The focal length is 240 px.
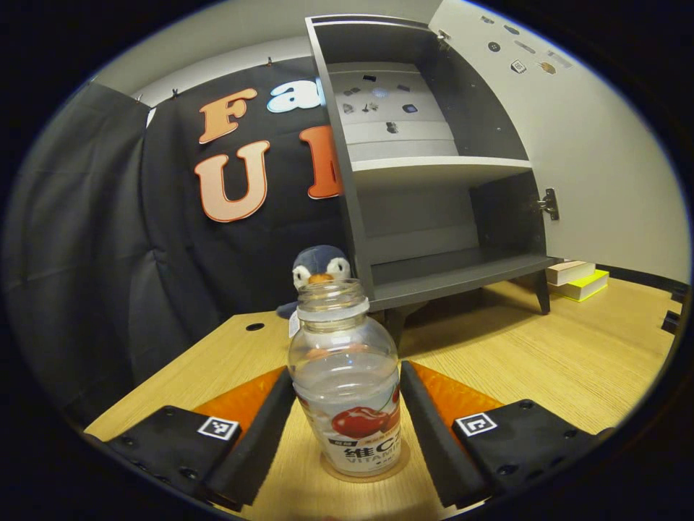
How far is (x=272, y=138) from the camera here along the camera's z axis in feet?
2.304

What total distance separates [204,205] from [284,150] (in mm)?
352

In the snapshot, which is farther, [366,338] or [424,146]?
[424,146]

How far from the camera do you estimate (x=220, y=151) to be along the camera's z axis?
669mm

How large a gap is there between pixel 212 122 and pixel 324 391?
3.424 feet

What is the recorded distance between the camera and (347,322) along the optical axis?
4.77 inches

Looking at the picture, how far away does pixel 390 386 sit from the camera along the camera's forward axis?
0.114 meters

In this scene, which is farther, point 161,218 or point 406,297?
point 161,218

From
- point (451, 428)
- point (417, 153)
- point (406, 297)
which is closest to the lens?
point (451, 428)

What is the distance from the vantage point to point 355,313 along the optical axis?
0.403ft

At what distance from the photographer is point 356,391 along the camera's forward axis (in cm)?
10.7

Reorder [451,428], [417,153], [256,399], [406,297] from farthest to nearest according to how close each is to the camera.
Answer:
[417,153]
[406,297]
[256,399]
[451,428]

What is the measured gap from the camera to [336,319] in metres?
0.119

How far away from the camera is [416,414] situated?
9.2cm

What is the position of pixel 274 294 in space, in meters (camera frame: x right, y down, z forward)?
(-0.232, 0.124, 0.706)

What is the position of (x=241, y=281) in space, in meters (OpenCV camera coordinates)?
(-0.337, 0.074, 0.684)

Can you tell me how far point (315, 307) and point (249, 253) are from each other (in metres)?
0.642

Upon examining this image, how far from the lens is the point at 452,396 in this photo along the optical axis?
0.300 feet

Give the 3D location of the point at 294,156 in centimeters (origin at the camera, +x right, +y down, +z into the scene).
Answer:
(-18.1, -41.1, 71.7)

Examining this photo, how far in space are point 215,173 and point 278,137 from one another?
267 millimetres

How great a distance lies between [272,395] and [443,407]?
91 mm

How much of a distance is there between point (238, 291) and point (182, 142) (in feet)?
2.362
